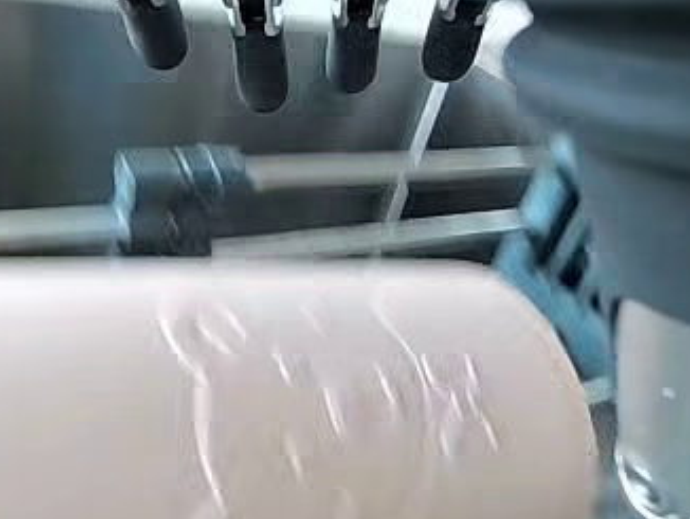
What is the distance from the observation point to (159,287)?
84mm

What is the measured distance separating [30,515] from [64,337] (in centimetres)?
1.8

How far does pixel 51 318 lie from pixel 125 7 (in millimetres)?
107

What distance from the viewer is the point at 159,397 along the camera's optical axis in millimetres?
73

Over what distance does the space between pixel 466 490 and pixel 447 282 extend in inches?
1.24

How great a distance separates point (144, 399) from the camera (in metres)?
0.072

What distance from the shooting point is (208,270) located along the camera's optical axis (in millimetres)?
92

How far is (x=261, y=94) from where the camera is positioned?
0.600ft

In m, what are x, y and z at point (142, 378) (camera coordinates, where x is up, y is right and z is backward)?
(-0.013, -0.022, -0.073)

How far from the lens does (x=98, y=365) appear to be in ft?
0.239

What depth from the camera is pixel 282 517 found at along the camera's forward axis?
73 millimetres

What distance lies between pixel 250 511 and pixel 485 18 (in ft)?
0.423

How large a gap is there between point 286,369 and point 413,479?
0.066 feet

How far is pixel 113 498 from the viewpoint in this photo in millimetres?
67

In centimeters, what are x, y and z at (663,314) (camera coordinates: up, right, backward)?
(-0.6, 3.3, -6.8)

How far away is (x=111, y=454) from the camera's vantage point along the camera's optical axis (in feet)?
0.224

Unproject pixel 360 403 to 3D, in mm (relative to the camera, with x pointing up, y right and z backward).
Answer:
(-17, 2, -81)
